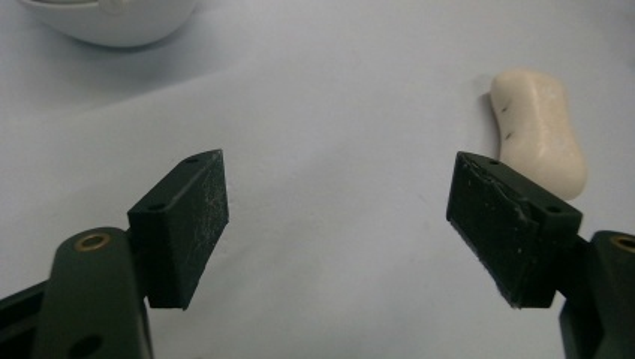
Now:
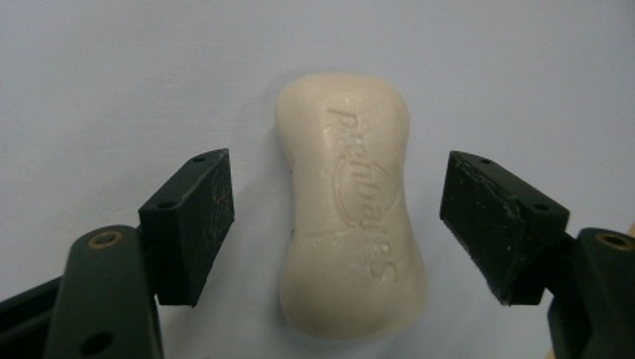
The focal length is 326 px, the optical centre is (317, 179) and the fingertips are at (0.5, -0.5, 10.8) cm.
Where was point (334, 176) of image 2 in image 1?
[539, 107]
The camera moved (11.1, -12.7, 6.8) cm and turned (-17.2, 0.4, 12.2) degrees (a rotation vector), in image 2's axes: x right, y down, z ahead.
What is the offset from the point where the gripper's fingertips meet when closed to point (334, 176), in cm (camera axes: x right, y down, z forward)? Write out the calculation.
Match in image 1: (539, 107)
Lens distortion: small
With the camera's turn undone = (539, 107) rotated by (17.2, -0.4, -12.2) degrees = (534, -60)
Disparity in y = -60 - 176 = -236 px
Pixels from centre = -60 - 179 = -239 px
Depth = (focal length × move down - pixels from centre × move ahead) / disparity = (326 × (-12.7) - (-239) × 6.8) / (-236) = (-4140.2 - (-1625.2)) / (-236) = -2515 / (-236) = 10.7 cm
Right of the camera = (x - centre x) × depth / focal length = (334 - 317) × 10.7 / 326 = 0.6 cm
Down from the camera = (y - centre y) × depth / focal length = (176 - 179) × 10.7 / 326 = -0.1 cm
From the fingertips = (right, down, depth) - fingertips = (0.6, -0.1, 10.7) - (0.5, -0.5, 10.8) = (0.1, 0.4, -0.1) cm
Is that point where the fingertips would close? yes
